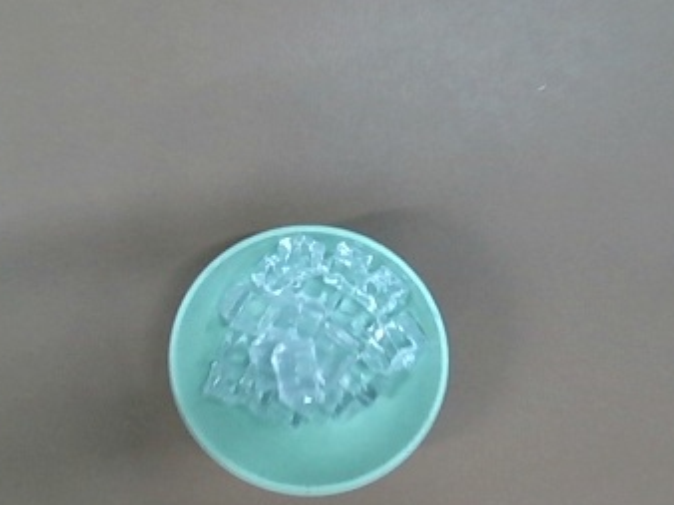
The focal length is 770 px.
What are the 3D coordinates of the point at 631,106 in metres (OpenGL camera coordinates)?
(0.153, 0.076, -0.398)

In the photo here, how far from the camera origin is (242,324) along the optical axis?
15.27 inches

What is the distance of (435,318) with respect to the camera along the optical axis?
1.188 feet

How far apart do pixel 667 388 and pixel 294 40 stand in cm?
27.6

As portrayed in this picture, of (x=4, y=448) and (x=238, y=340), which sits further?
(x=4, y=448)

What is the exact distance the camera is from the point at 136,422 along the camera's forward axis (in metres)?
0.43

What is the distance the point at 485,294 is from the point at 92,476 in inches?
9.53

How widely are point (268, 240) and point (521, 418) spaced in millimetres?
175

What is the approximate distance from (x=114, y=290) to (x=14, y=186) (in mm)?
75

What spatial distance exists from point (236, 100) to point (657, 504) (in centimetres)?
32.5

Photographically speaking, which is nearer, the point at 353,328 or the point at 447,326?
the point at 353,328

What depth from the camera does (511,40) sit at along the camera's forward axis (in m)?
0.39

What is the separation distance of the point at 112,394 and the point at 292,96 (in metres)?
0.19

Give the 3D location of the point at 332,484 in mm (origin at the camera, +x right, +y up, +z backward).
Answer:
(-2, -115, -382)

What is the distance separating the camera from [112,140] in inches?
15.96

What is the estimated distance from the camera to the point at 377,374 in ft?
1.29

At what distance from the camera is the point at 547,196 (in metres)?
0.41

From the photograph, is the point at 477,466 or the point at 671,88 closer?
the point at 671,88

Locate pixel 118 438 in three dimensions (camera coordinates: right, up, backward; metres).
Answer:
(-0.122, -0.104, -0.431)

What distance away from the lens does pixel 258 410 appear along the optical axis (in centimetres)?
39.3

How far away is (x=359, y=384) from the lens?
15.55 inches
